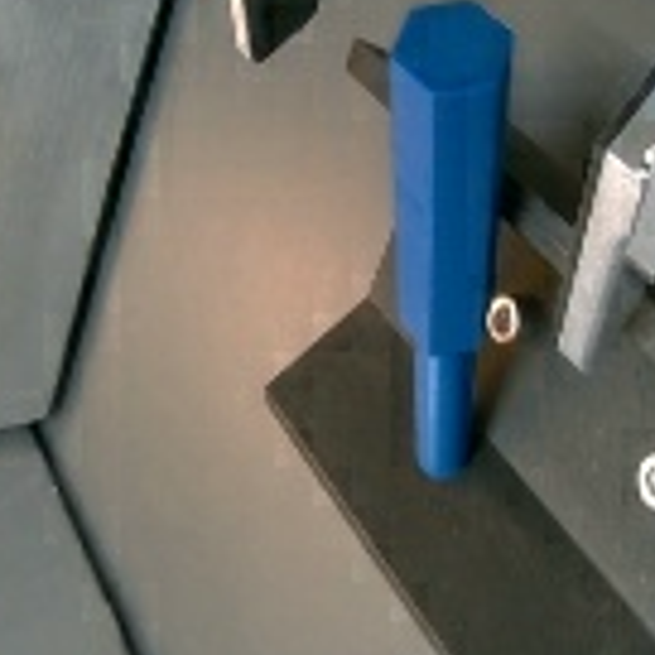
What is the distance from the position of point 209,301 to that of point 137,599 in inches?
4.41

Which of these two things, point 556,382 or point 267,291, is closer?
point 556,382

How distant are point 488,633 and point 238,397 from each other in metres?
0.139

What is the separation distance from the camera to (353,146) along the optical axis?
0.828ft

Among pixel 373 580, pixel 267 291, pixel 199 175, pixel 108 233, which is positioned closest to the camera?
pixel 373 580

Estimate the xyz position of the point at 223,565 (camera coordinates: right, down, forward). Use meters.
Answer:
(-0.040, 0.070, 0.300)

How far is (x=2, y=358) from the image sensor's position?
0.375m

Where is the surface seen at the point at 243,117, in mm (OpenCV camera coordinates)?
(-32, -61, 291)

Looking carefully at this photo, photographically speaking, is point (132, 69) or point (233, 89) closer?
point (233, 89)

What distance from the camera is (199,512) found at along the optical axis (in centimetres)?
31.1

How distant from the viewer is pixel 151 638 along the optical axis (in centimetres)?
33.4

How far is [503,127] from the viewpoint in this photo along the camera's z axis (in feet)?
0.439

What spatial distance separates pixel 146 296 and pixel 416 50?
22.8cm

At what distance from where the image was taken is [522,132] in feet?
0.672

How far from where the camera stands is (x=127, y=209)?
0.348 m

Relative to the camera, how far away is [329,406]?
219mm

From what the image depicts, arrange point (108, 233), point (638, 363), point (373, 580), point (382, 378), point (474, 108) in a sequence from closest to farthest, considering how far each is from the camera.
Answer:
point (474, 108), point (638, 363), point (382, 378), point (373, 580), point (108, 233)

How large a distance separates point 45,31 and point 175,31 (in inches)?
2.18

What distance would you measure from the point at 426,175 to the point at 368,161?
0.113m

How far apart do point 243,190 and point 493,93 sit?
176 millimetres

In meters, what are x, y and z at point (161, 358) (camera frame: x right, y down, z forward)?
(-0.071, 0.010, 0.330)

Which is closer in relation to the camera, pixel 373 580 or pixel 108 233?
pixel 373 580

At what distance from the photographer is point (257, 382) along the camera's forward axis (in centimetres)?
28.6
